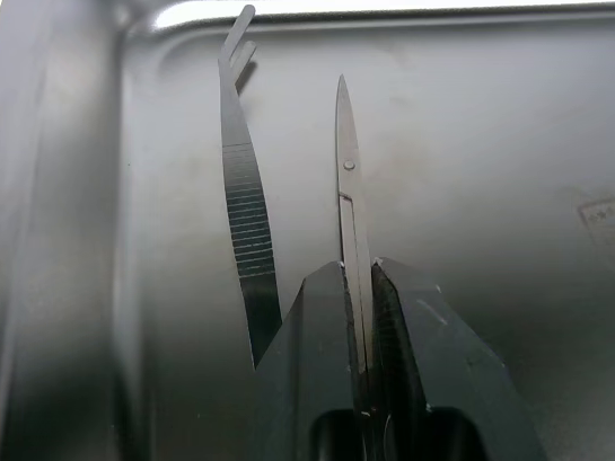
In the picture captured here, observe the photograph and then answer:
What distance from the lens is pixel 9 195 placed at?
0.295ft

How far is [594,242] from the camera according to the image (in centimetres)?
11.3

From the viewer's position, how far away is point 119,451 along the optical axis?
0.276 feet

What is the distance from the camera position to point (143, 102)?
0.412ft

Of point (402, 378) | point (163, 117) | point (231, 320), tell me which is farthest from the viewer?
point (163, 117)

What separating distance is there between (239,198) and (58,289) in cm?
4.4

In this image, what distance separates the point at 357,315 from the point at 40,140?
0.08 metres

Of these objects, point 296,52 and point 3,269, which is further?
point 296,52

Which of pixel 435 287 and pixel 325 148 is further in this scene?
pixel 325 148

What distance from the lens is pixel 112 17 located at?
4.98 inches

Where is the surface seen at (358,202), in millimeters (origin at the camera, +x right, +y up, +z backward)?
(13, 7, -112)

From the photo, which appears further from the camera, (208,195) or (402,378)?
(208,195)

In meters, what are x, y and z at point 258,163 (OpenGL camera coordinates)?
(-0.012, 0.017, -0.115)

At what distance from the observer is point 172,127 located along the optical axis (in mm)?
122

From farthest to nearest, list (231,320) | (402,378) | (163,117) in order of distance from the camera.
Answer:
(163,117), (231,320), (402,378)

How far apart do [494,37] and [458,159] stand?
0.06 metres

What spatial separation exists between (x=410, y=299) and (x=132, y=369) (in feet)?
0.19

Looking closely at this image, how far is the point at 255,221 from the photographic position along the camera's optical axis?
4.27 inches

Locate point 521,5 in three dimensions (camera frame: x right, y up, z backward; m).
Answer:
(0.076, 0.080, -0.155)

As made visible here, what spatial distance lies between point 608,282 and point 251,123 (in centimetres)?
10.1

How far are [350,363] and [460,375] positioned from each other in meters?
0.02

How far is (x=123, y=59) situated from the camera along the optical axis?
0.13 metres

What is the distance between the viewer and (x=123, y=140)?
11.9 centimetres
